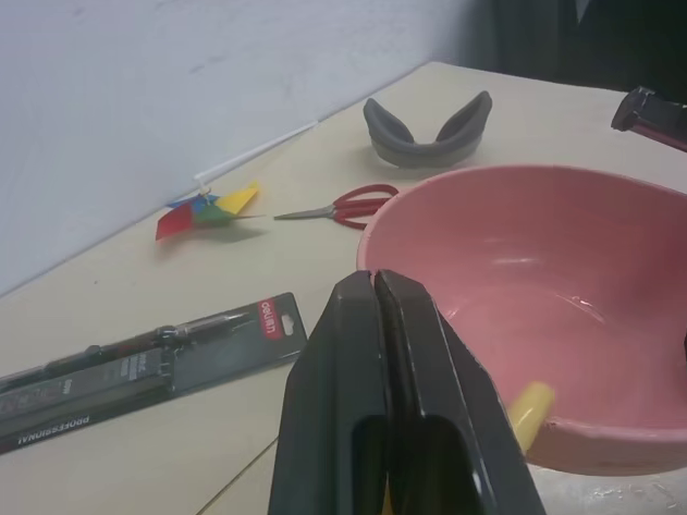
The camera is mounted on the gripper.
- Give a pixel on the black package, and its distance along the optical axis in centimetres. Answer in JSON.
- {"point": [137, 360], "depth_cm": 31.8}
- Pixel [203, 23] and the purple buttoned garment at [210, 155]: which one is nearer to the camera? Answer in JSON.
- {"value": null}
